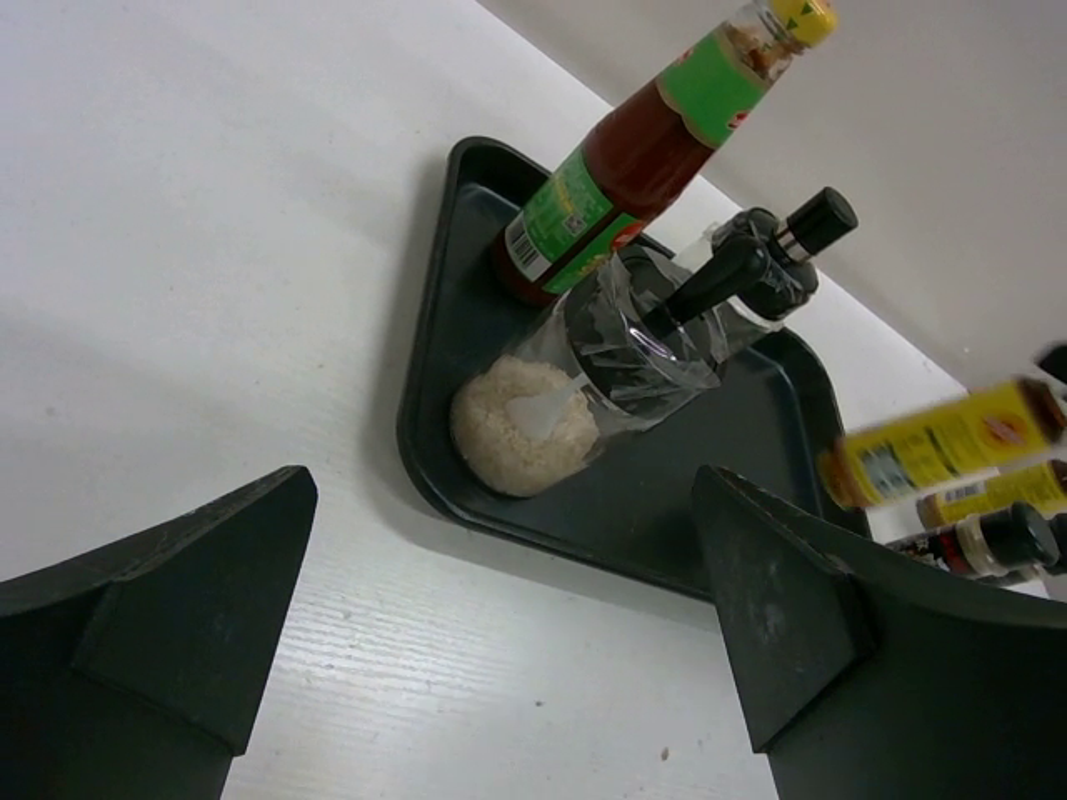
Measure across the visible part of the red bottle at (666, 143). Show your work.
Physical size ≈ 4.5 cm
Edges: (625, 102), (696, 173)
Size in the image = √((696 − 625)² + (173 − 102)²) = 100 px
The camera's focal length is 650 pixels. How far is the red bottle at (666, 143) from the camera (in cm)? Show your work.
Depth = focal length × physical size / size in the image = 650 × 4.5 / 100 = 29.2 cm
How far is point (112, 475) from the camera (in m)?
0.207
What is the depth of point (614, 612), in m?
0.306
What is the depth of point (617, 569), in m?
0.293
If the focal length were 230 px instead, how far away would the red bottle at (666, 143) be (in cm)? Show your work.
Depth = focal length × physical size / size in the image = 230 × 4.5 / 100 = 10.3 cm
